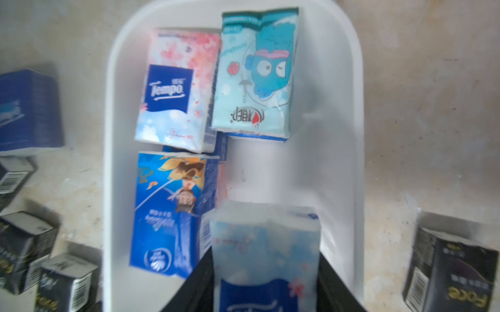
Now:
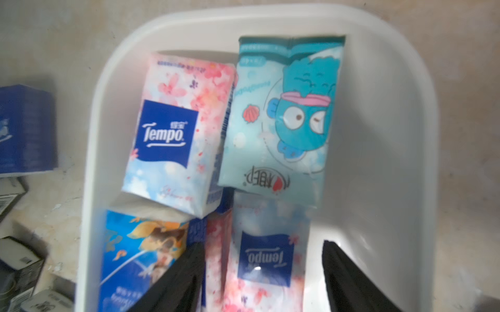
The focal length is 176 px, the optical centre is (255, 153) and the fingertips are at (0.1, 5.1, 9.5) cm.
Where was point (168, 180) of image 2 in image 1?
[173, 124]
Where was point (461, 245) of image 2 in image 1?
[405, 175]
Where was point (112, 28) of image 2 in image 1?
[108, 18]
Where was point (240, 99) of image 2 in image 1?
[224, 59]
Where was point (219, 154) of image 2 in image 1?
[211, 104]
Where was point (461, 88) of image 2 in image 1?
[399, 53]
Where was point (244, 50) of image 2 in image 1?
[226, 21]
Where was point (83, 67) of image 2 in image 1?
[83, 54]
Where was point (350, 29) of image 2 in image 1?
[302, 3]
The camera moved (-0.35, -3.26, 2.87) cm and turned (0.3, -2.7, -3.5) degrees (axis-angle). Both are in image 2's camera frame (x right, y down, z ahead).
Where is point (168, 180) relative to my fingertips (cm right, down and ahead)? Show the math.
In image 1: (173, 124)
Lens distortion: small
With the camera's turn undone = (173, 124) rotated by (-0.3, 2.7, 3.5) degrees = (185, 121)
Shift in y = 121 - 180 = -59 px
Pixels from centre = 121 - 153 = -32 px
Depth = (focal length × move down - pixels from centre × move ahead) / shift = (176 × (-3.26) - (-32) × 2.87) / (-59) = (-573.76 - (-91.84)) / (-59) = -481.92 / (-59) = 8.2 cm
Right of the camera = (x - centre x) × depth / focal length = (168 - 255) × 8.2 / 176 = -4.1 cm
Down from the camera = (y - centre y) × depth / focal length = (180 - 153) × 8.2 / 176 = 1.3 cm
Offset = (right, down, depth) - fingertips = (-4.1, 1.3, 8.2) - (0.1, 5.1, 9.5) = (-4.2, -3.8, -1.3) cm
Between the fingers? no
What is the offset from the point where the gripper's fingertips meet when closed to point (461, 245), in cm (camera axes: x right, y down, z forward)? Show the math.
In image 1: (405, 175)
Lens distortion: small
With the camera's turn undone = (405, 175) rotated by (-0.3, 2.7, 3.5) degrees = (418, 187)
Shift in y = 187 - 245 = -58 px
Pixels from centre = 187 - 153 = 34 px
Depth = (focal length × move down - pixels from centre × move ahead) / shift = (176 × (-3.26) - 34 × 2.87) / (-58) = (-573.76 - 97.58) / (-58) = -671.34 / (-58) = 11.6 cm
Right of the camera ≈ 13.7 cm
Down from the camera ≈ 5.8 cm
Offset = (right, down, depth) - fingertips = (13.7, 5.8, 11.6) - (0.1, 5.1, 9.5) = (13.6, 0.7, 2.1) cm
Between the fingers? no
